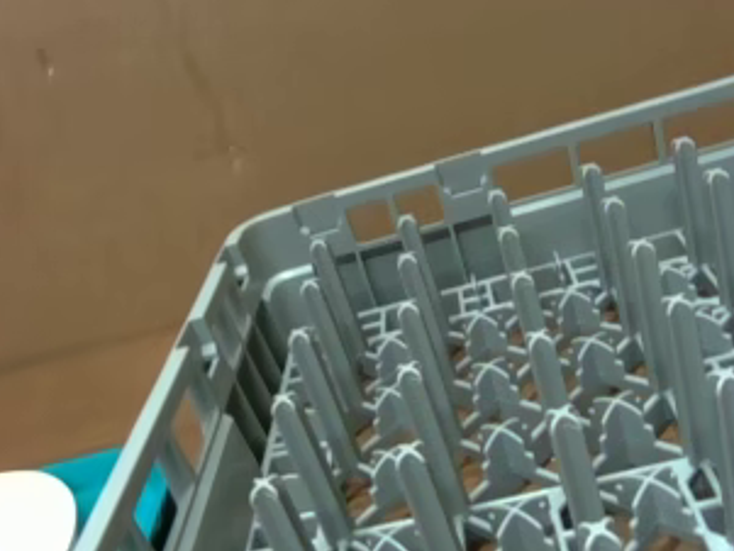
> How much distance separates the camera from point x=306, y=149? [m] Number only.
0.593
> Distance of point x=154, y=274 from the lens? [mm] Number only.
643
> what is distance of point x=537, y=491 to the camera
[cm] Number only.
33.9
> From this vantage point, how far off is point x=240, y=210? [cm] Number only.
61.7
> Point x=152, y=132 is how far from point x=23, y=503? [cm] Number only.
28.2
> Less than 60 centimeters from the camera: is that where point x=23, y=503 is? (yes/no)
Yes.
